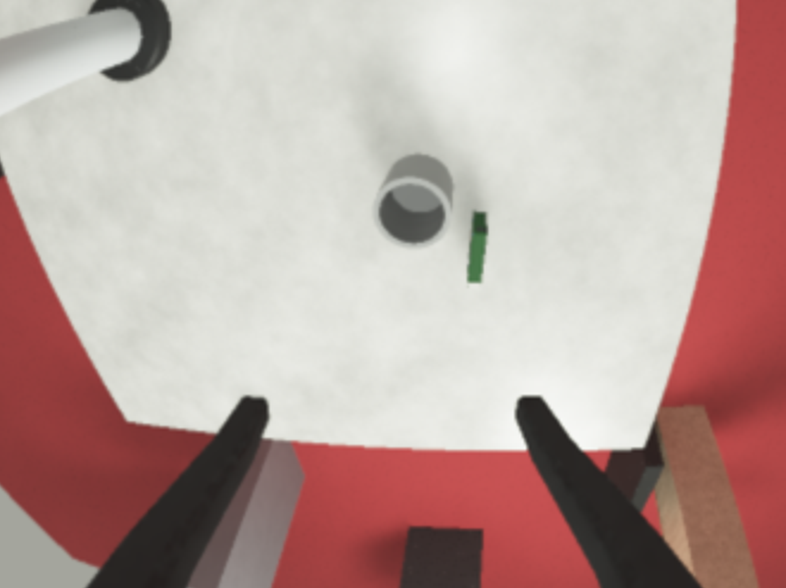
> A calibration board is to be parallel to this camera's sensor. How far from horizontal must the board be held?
Around 36 degrees
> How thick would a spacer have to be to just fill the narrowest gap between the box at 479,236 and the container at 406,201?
Around 0.021 m
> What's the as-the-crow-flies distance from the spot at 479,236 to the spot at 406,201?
Around 0.076 m
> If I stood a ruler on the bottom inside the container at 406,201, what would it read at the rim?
Around 0.055 m
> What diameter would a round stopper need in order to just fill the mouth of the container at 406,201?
Around 0.051 m
